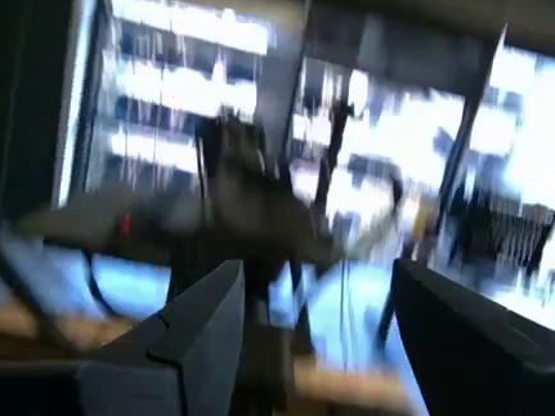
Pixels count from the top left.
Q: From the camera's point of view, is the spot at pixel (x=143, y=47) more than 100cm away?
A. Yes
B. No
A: A
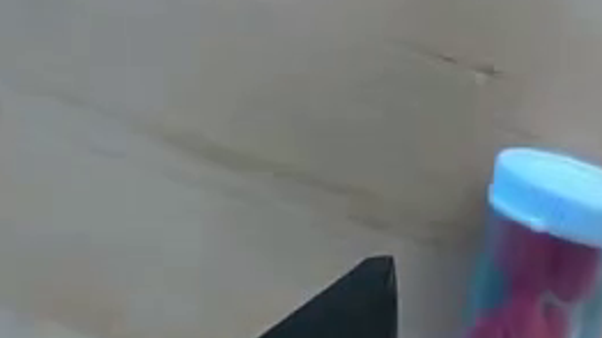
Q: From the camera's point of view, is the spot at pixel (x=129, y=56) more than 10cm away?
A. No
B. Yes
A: B
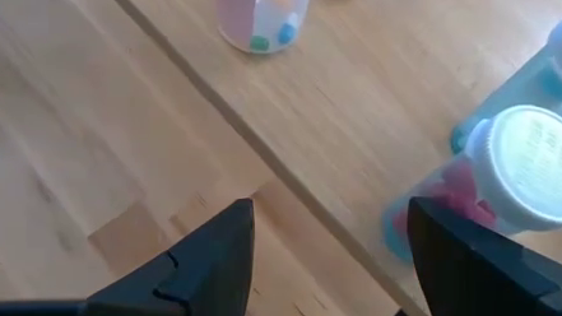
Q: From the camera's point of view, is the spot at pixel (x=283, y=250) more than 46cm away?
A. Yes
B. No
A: B
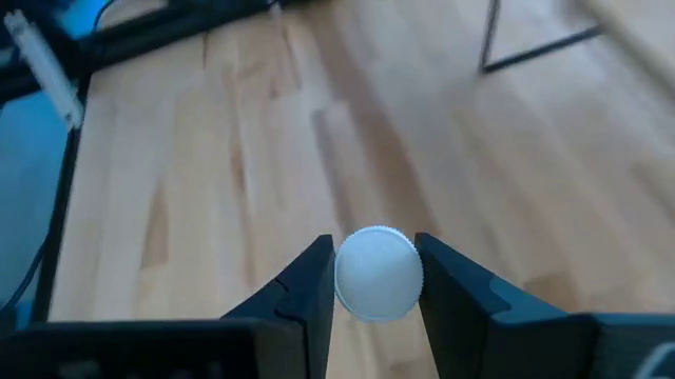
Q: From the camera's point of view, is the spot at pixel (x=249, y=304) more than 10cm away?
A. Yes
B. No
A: B
